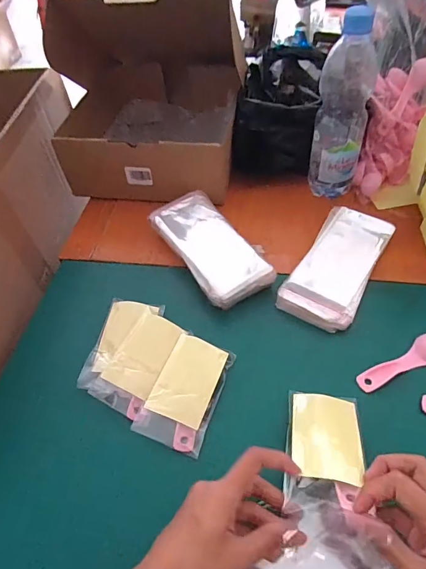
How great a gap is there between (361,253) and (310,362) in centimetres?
16.3

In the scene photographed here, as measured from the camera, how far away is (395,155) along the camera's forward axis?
584 millimetres

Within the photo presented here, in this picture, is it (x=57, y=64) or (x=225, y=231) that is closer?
(x=225, y=231)

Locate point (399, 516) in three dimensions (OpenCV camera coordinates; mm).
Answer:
(148, 184, 307)

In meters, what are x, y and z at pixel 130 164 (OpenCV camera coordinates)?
(-0.122, -0.177, 0.569)

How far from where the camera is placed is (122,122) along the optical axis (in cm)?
73.4

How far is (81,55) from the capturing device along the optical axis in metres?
0.605

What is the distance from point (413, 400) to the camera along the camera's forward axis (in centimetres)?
39.3

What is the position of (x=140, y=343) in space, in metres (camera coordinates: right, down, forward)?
(-0.082, 0.067, 0.429)

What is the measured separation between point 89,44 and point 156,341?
1.619 ft

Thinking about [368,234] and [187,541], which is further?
[368,234]

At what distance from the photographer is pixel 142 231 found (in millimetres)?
591

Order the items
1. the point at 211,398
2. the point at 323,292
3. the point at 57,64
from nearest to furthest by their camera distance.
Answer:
the point at 211,398 < the point at 323,292 < the point at 57,64

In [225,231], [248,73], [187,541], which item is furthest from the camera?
[248,73]

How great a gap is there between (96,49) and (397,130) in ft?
1.590

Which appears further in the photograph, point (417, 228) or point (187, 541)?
point (417, 228)

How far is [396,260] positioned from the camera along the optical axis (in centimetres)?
51.7

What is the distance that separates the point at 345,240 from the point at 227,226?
0.518 feet

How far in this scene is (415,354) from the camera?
41.9cm

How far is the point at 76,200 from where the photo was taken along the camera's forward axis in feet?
2.168

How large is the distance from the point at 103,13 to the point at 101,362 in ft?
1.726

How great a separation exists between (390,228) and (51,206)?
0.497m

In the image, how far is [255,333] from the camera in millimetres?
463
